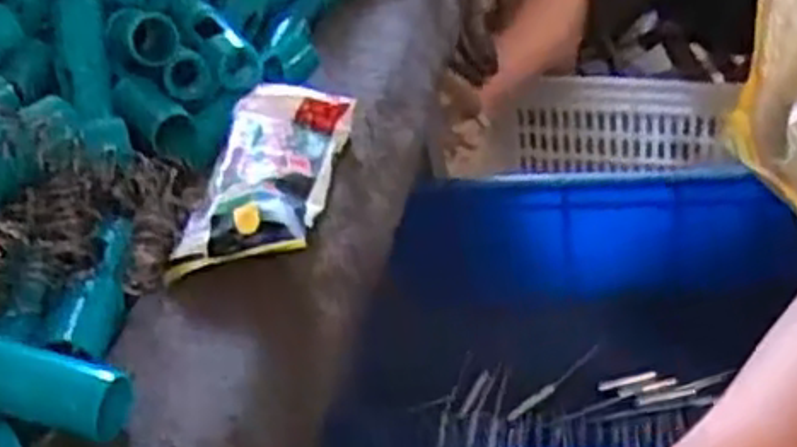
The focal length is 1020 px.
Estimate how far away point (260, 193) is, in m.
0.548
